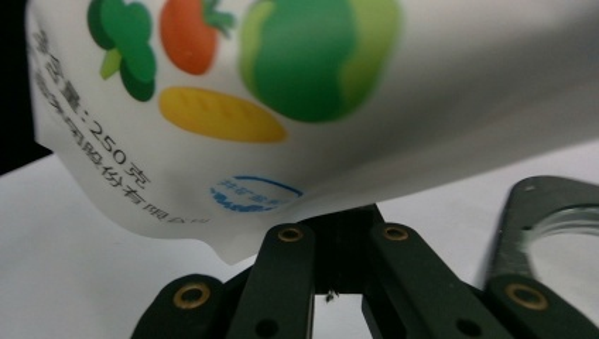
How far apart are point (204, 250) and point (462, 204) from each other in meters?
0.175

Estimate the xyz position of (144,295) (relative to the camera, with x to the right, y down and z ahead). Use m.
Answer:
(-0.091, 0.074, 0.180)

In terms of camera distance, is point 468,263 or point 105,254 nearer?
point 468,263

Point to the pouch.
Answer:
(283,91)

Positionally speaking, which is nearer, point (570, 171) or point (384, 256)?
point (384, 256)

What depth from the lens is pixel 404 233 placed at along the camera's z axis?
2.88 inches

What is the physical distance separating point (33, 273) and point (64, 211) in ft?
0.196

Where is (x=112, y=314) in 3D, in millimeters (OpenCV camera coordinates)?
(-106, 82, 173)

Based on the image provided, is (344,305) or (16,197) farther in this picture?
(16,197)

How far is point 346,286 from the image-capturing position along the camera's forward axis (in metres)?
0.082

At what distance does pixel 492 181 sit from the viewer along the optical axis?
0.717 ft

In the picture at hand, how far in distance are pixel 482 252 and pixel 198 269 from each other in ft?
0.557

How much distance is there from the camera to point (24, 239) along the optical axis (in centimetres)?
22.9

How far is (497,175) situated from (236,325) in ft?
0.765

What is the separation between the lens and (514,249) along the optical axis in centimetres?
8.8

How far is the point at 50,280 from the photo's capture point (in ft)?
0.645

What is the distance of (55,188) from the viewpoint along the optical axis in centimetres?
27.4

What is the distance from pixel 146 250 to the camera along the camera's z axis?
207 millimetres
